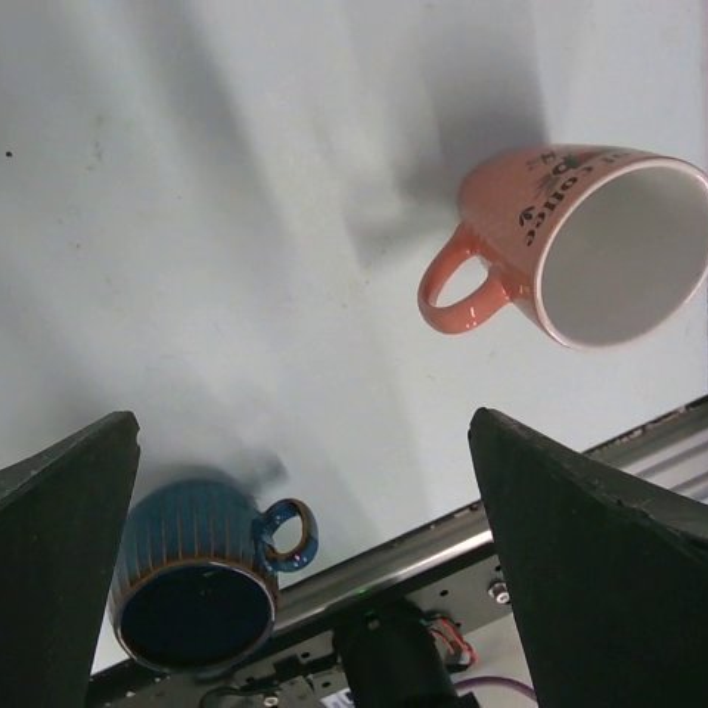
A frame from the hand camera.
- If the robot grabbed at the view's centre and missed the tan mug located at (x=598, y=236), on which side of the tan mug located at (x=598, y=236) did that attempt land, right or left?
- left
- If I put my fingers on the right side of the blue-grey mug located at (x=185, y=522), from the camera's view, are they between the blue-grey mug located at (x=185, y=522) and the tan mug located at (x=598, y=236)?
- yes
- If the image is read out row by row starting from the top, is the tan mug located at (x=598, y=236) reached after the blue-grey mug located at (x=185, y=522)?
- no
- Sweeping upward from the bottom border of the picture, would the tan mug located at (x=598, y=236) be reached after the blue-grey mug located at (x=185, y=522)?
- yes
